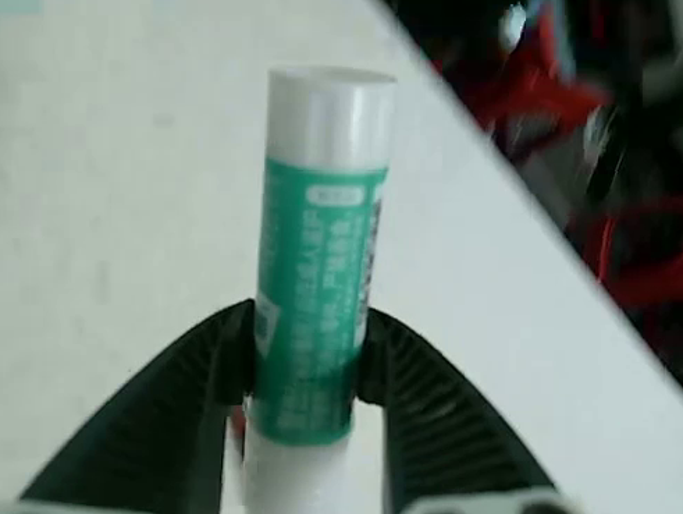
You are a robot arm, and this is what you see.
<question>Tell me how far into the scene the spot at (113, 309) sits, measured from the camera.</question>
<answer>The camera is 11.1 inches from the spot at (113, 309).</answer>
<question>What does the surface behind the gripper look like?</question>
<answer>It is a plain, pale white surface with a straight edge running diagonally.</answer>
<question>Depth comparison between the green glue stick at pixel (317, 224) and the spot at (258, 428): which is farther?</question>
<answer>The spot at (258, 428), it's more distant.</answer>
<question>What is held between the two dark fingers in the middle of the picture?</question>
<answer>It is a green and white glue stick.</answer>
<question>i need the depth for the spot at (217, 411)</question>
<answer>Roughly 4.3 inches from the viewpoint.</answer>
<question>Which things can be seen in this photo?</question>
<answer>Glue stick, black gripper fingers, white surface, blurry red objects</answer>
